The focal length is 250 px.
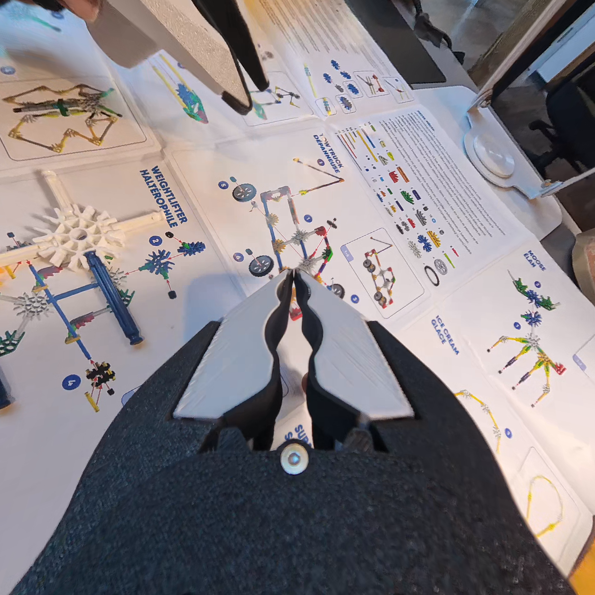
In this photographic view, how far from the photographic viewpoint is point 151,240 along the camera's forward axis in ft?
0.488

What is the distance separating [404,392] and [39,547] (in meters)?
0.153

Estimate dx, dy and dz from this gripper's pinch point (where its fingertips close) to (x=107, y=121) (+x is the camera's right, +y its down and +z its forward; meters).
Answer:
(-0.123, -0.099, 0.008)

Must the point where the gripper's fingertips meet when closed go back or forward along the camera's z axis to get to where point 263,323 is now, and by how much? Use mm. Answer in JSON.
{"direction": "back", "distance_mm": 59}

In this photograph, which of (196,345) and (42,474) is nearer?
(196,345)

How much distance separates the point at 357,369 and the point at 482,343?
19.0 centimetres

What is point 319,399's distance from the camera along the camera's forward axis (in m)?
0.071

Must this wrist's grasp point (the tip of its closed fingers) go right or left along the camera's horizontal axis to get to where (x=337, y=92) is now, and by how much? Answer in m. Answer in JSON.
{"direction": "right", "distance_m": 0.040}

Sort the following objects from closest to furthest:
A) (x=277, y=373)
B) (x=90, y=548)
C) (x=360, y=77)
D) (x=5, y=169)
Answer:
1. (x=90, y=548)
2. (x=277, y=373)
3. (x=5, y=169)
4. (x=360, y=77)

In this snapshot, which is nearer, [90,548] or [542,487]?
[90,548]

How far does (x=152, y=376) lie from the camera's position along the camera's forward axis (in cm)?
7.3

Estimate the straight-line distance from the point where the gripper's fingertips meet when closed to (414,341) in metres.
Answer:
0.107

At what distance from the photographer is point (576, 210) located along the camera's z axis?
1.917m

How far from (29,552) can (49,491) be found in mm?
20

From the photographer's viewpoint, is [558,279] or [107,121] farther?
[558,279]

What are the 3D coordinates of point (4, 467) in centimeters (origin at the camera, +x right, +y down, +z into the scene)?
(-12.0, 6.9, 10.2)

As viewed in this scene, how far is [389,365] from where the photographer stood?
7.7 cm

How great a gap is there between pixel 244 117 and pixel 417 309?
0.207m

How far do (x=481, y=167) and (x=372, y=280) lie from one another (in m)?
0.226

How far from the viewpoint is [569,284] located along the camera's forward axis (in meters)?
0.245

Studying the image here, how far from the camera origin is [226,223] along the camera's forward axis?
0.168 m

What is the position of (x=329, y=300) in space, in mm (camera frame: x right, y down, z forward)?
(14, 1, 107)

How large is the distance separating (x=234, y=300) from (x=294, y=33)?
288 mm

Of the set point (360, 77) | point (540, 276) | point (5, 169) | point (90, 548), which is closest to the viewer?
point (90, 548)

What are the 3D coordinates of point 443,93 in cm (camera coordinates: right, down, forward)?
(18.6, -26.1, 31.8)

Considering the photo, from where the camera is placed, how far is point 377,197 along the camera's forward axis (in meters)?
0.224

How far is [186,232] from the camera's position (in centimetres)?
15.7
